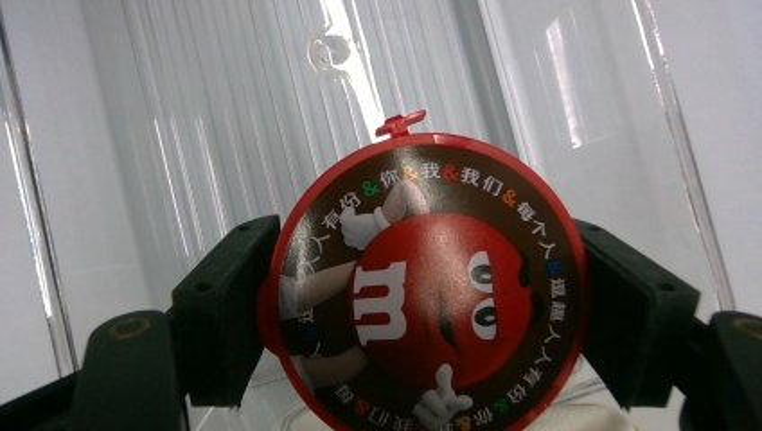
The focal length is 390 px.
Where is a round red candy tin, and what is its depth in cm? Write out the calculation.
Pixel: (425, 297)
Endpoints: (270, 272), (583, 272)
Size in pixels = 583 - 270 = 313 px
Physical size ≈ 5.5 cm
Depth = focal length × physical size / size in pixels = 390 × 5.5 / 313 = 6.9 cm
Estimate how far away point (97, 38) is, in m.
0.157
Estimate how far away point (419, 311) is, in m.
0.065
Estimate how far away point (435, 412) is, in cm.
6.7
